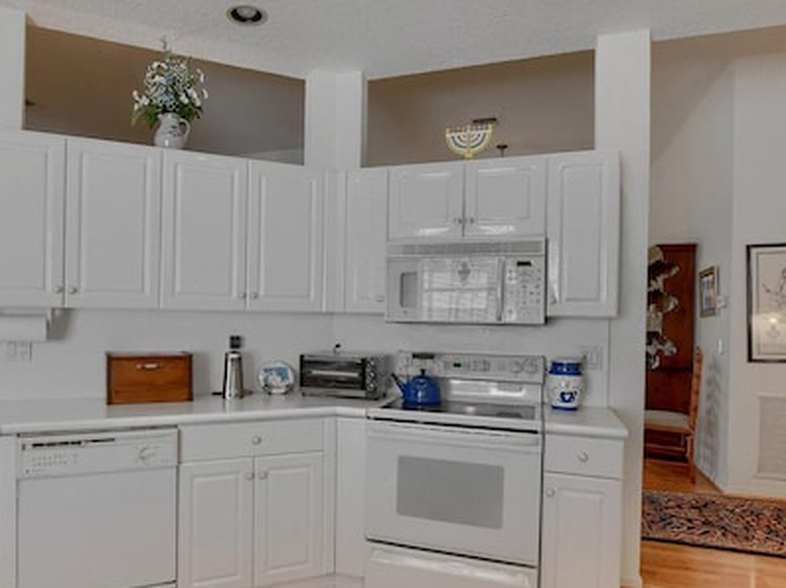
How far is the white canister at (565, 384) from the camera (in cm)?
285.4
